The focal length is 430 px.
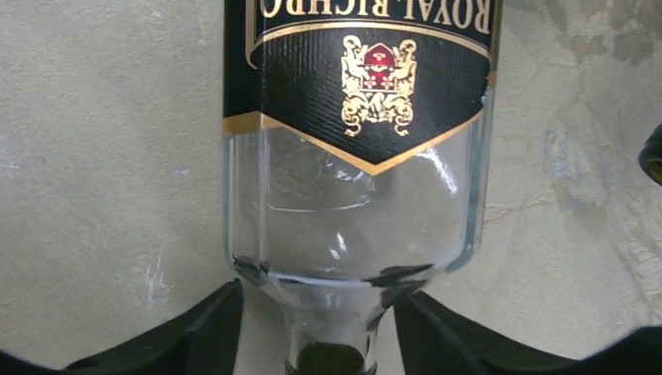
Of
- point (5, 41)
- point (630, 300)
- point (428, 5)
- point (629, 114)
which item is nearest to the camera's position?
point (428, 5)

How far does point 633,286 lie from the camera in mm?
205

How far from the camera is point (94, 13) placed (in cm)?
13.1

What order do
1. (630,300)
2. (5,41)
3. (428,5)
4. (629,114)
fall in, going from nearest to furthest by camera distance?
(428,5)
(5,41)
(629,114)
(630,300)

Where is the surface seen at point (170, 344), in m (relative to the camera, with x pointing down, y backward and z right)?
(0.031, -0.083, -0.031)

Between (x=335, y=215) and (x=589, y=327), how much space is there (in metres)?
0.176

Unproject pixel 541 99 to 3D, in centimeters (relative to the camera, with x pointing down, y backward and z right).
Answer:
(-3.5, -17.2, 8.5)

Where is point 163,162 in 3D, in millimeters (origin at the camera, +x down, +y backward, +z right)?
(-8, -145, -57)

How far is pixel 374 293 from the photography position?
0.330ft

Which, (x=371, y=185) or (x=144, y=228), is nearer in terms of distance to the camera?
(x=371, y=185)

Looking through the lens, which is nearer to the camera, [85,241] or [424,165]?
[424,165]

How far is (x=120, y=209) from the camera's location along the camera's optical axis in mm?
145

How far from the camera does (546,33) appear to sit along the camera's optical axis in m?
0.167

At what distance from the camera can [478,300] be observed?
186 mm

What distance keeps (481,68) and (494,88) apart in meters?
0.077

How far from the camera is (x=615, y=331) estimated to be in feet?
0.683

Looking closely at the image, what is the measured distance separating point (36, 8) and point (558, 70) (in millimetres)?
186

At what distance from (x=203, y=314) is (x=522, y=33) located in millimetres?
151

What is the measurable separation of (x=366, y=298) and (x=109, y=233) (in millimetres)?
96

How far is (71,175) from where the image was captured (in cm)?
13.9

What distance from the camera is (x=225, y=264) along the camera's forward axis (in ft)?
0.517

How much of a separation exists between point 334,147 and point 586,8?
0.467ft

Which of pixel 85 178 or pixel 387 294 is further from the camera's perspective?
pixel 85 178
